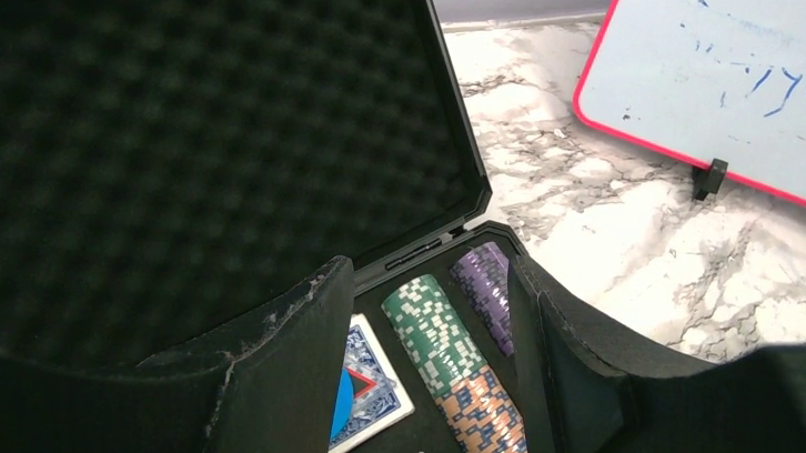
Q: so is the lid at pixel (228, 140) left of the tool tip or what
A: Yep.
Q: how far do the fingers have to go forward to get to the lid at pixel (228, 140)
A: ~5.2 in.
